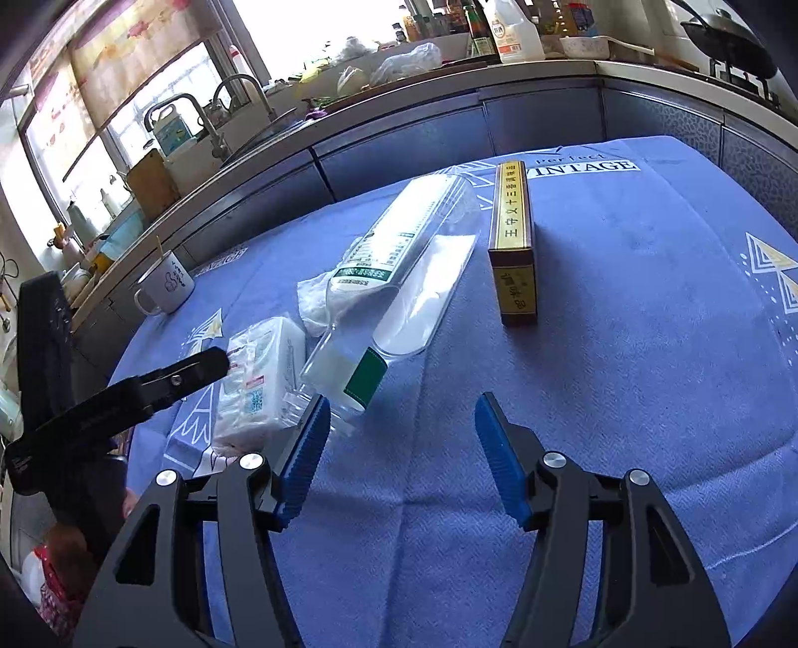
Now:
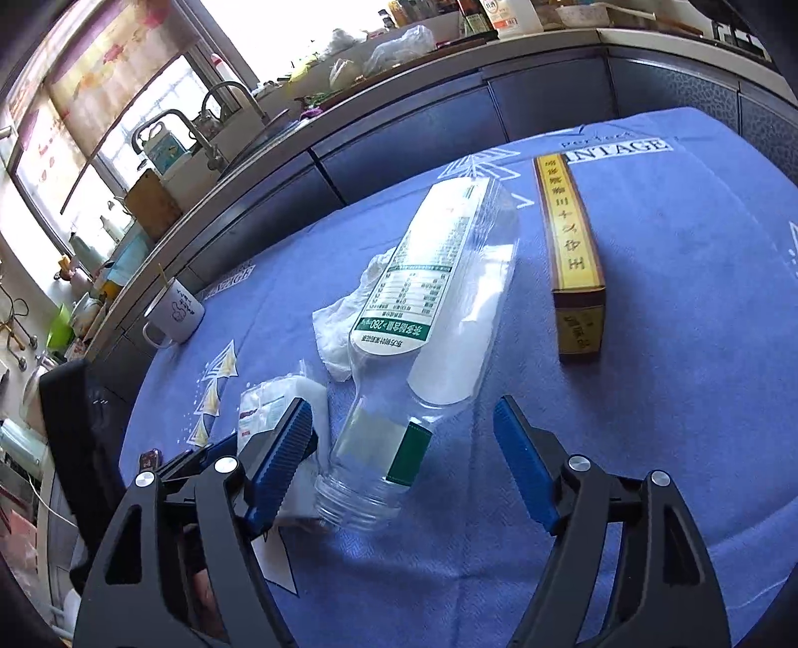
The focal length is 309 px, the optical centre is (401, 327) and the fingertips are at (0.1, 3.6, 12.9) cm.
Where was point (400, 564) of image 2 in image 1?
[349, 489]
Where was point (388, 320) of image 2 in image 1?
[360, 268]
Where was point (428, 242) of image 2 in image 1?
[398, 217]
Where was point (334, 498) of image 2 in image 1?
[300, 406]
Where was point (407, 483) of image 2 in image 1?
[362, 401]
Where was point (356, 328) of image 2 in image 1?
[334, 276]
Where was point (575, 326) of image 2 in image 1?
[511, 285]
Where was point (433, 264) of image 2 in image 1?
[400, 231]
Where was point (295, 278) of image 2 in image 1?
[283, 258]
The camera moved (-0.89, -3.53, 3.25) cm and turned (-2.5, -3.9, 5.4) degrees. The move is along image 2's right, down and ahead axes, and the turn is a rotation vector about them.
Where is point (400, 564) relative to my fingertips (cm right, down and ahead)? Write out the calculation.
Same point in image 1: (349, 489)
Lens distortion: too large to triangulate
Depth: about 12.3 cm
Right of the camera: about 0.0 cm
Down from the camera: about 12.0 cm
From the fingertips = (right, down, depth) - fingertips = (0.0, 12.0, 12.3) - (0.1, 3.6, 12.9) = (-0.1, 8.4, -0.6) cm
Would closing now pinch that exact spot? no
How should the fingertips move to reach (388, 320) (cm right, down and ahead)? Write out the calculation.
Same point in image 1: (360, 268)
Lens distortion: small
With the camera's turn undone = (360, 268) rotated by (2.5, 3.9, -5.4) degrees = (375, 258)
Disparity in y = 258 - 320 = -62 px
Pixels from centre = 258 - 327 = -69 px
Depth = (focal length * move down - pixels from centre * move ahead) / disparity = (309 * (-3.53) - (-69) * 3.25) / (-62) = (-1090.77 - (-224.25)) / (-62) = -866.52 / (-62) = 14.0 cm
Right of the camera = (x - centre x) * depth / focal length = (388 - 401) * 14.0 / 309 = -0.6 cm
Down from the camera = (y - centre y) * depth / focal length = (320 - 327) * 14.0 / 309 = -0.3 cm
From the fingertips = (right, down, depth) - fingertips = (-0.6, -0.3, 14.0) - (0.1, 3.6, 12.9) = (-0.7, -3.9, 1.1) cm
Would closing now pinch that exact spot? no
